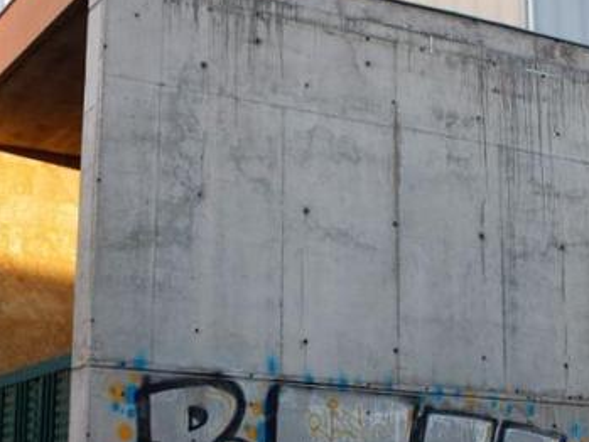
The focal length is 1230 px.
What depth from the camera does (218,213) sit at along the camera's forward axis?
37.9 ft

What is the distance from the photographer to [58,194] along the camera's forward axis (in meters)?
17.4

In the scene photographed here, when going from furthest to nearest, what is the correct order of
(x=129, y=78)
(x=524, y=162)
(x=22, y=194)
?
(x=22, y=194), (x=524, y=162), (x=129, y=78)

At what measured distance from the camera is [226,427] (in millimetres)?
10958

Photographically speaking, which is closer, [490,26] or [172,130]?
[172,130]

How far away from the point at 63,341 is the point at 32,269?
110cm

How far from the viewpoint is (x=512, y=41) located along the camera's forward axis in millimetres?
14001

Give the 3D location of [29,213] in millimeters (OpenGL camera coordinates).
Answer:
(-3742, 111, -17161)

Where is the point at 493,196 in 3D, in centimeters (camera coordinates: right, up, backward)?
(210, 26, -1333)

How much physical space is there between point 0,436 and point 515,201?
6.20m

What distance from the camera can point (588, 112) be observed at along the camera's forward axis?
566 inches

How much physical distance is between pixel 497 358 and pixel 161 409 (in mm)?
3876

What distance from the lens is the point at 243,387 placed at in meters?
11.2

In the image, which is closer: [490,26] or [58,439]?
[58,439]

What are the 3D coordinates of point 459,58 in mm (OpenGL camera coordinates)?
(1770, 1752, -13539)

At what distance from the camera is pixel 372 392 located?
11.9m

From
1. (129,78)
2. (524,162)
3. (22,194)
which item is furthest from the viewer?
(22,194)

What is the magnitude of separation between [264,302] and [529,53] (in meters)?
4.68

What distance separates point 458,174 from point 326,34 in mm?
2043

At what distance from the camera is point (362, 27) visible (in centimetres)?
1290

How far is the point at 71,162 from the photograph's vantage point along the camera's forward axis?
17607mm

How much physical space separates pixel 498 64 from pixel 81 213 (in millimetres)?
5232

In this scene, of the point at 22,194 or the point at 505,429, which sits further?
the point at 22,194
